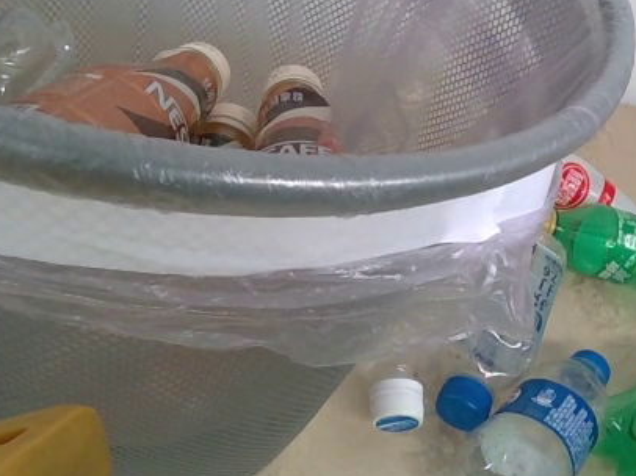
the white cap at <397, 396>, width
Answer in a sentence.
Width-wise, the white cap at <397, 396> comes in at 3.0 cm.
How far is it from the bin at <188, 290> over to the white cap at <397, 396>? Answer in a sentence.
The bin at <188, 290> and the white cap at <397, 396> sit about 24.9 cm from each other.
The brownish bottle at <296, 115> — depth? Answer in a sentence.
The depth of the brownish bottle at <296, 115> is 29.1 cm.
If you measured from the camera, would the white cap at <397, 396> or the bin be closer? Answer in a sentence.
Measured from the camera, the closer of the white cap at <397, 396> and the bin is the bin.
